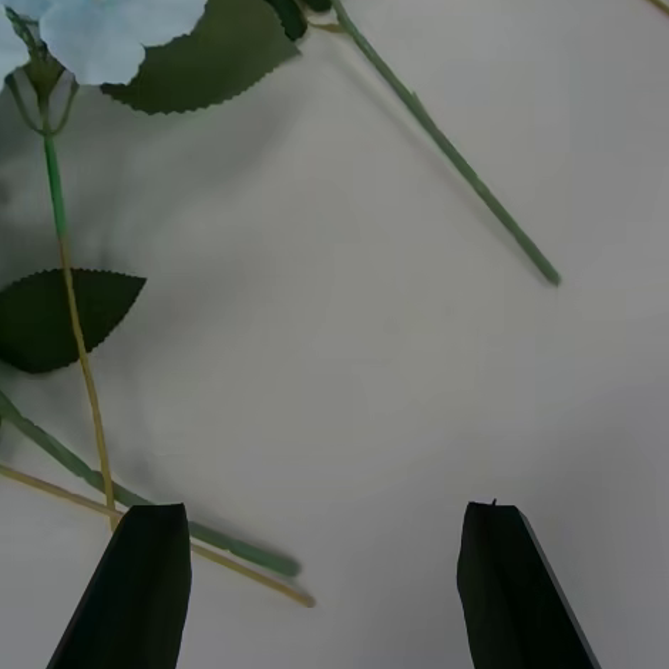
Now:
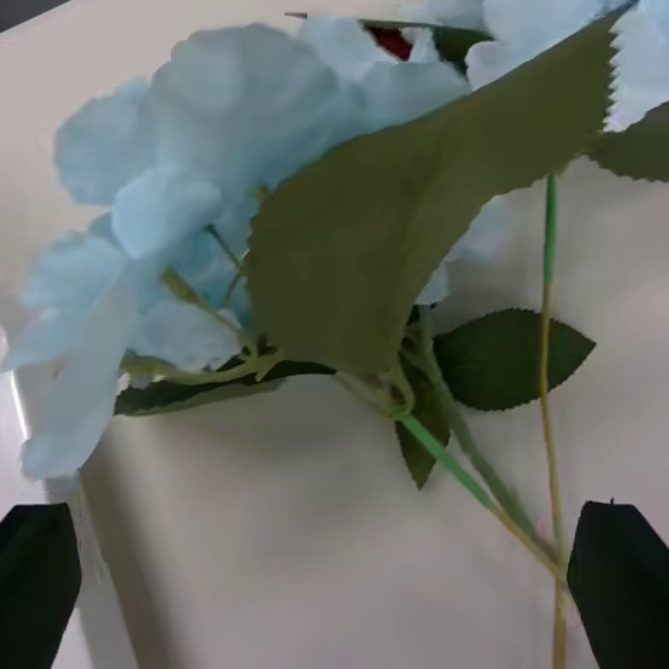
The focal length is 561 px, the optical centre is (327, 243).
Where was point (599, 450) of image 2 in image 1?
[159, 374]
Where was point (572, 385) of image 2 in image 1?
[128, 323]
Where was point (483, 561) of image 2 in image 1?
[67, 506]
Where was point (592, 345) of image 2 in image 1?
[142, 281]
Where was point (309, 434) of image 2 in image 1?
out of view
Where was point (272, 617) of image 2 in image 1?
out of view
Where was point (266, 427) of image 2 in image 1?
out of view
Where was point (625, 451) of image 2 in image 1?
[181, 368]
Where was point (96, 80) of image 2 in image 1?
out of view
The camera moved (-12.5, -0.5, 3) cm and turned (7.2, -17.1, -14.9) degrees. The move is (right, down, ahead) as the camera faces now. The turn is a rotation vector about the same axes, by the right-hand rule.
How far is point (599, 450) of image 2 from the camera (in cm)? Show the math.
Same point in image 1: (159, 374)
Lens distortion: small
Corrected for the turn = (159, 374) rotated by (-7.2, 17.1, 14.9) degrees = (291, 416)
Parallax in x = 291 - 599 = -308 px
Pixels from centre = 291 - 327 = -36 px
Depth = (focal length × move right - pixels from centre × move ahead) / parallax = (561 × (-12.5) - (-36) × 3) / (-308) = (-7012.5 - (-108)) / (-308) = -6904.5 / (-308) = 22.4 cm
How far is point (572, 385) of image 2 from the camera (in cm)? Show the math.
Same point in image 1: (128, 323)
Lens distortion: small
Corrected for the turn = (128, 323) rotated by (-7.2, 17.1, 14.9) degrees = (278, 358)
Parallax in x = 278 - 572 = -294 px
Pixels from centre = 278 - 327 = -49 px
Depth = (focal length × move right - pixels from centre × move ahead) / parallax = (561 × (-12.5) - (-49) × 3) / (-294) = (-7012.5 - (-147)) / (-294) = -6865.5 / (-294) = 23.4 cm
